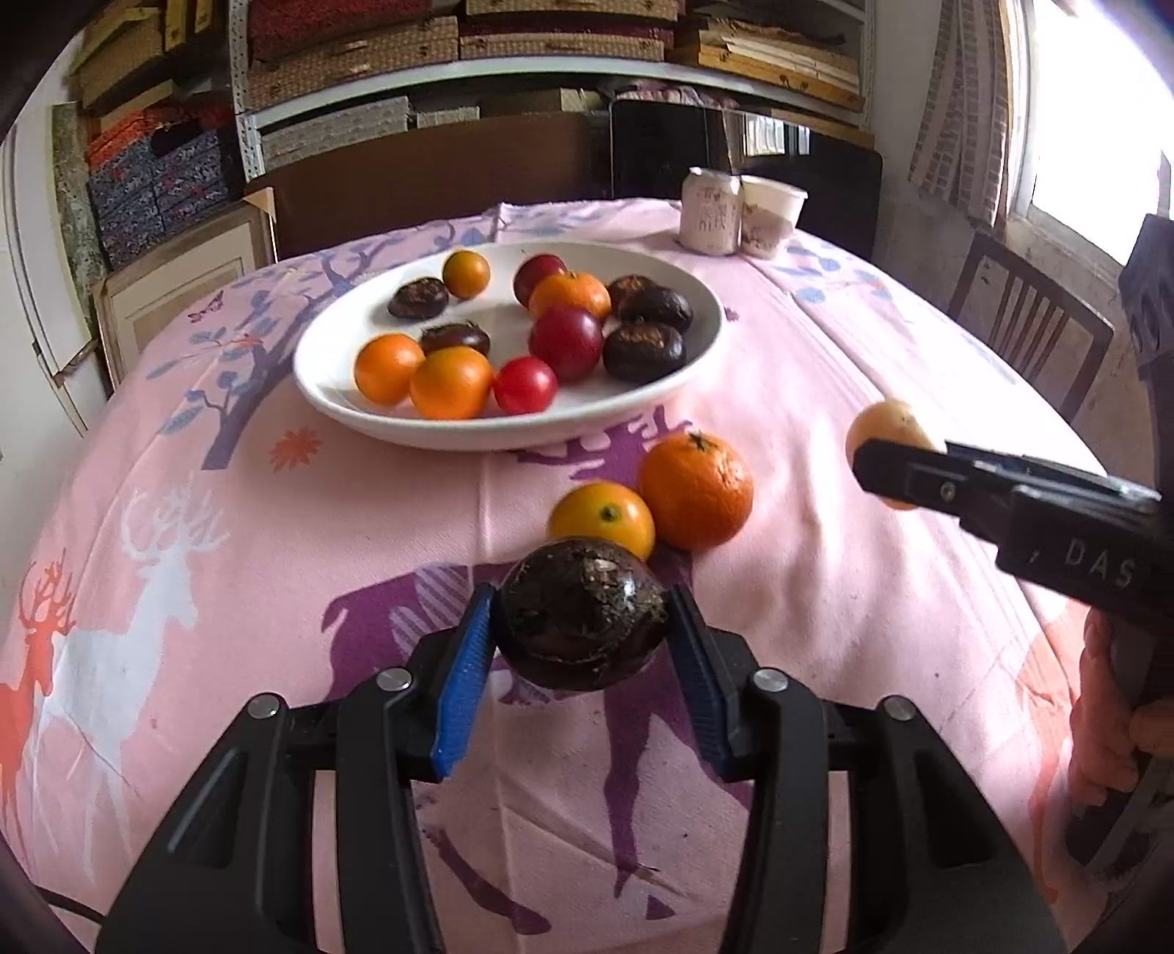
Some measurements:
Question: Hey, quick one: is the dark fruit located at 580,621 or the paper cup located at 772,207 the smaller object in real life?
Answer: dark fruit

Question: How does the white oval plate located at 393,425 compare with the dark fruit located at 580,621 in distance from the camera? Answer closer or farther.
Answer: farther

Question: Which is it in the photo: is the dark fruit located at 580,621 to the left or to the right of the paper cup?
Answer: left

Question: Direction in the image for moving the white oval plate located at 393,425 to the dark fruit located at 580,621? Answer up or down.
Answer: down

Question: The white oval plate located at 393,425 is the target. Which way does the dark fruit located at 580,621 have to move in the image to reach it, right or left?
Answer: left

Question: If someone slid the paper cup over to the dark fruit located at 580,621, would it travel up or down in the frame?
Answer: down

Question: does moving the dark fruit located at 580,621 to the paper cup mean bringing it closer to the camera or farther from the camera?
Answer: farther

